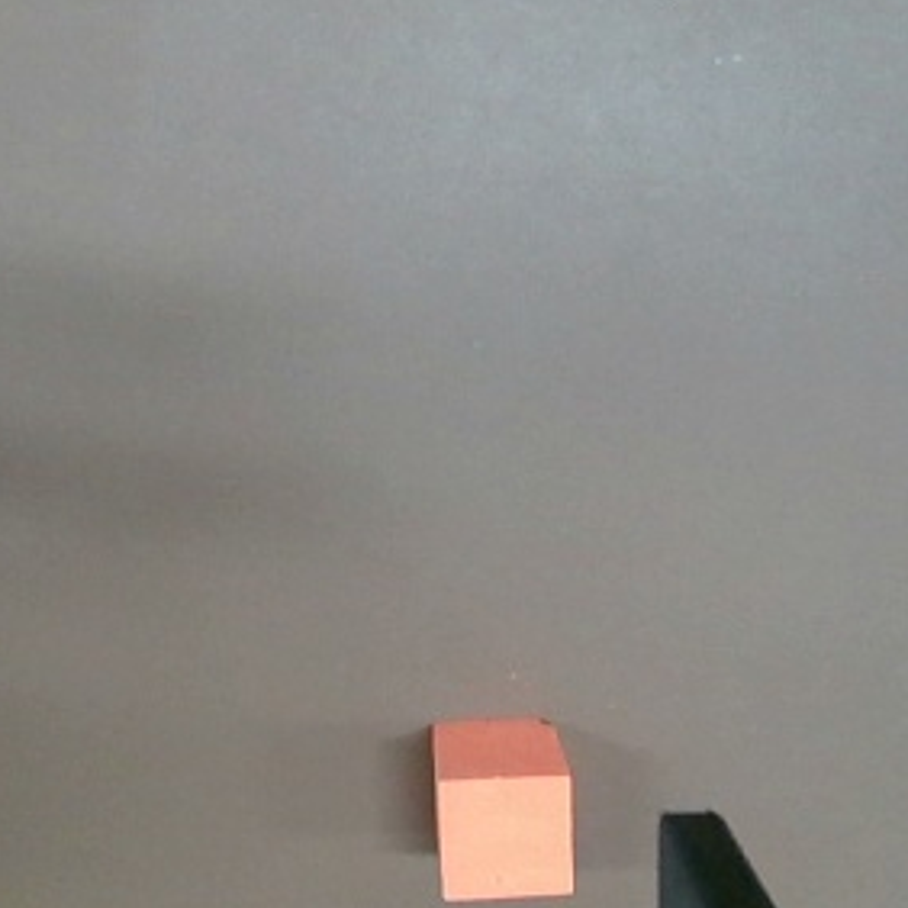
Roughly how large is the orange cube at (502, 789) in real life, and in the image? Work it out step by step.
True span ≈ 8.1 cm
Endpoints: (498, 720), (511, 900)
Span in pixels = √((511 − 498)² + (900 − 720)²) = 180 px
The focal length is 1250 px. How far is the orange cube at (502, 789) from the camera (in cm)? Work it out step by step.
Distance = focal length × true span / span in pixels = 1250 × 8.1 / 180 = 56.2 cm
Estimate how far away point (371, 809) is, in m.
0.620
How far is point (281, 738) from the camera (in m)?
0.612
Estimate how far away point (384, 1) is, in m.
0.548
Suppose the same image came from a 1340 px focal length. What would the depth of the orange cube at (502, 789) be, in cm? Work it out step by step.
Distance = focal length × true span / span in pixels = 1340 × 8.1 / 180 = 60.3 cm
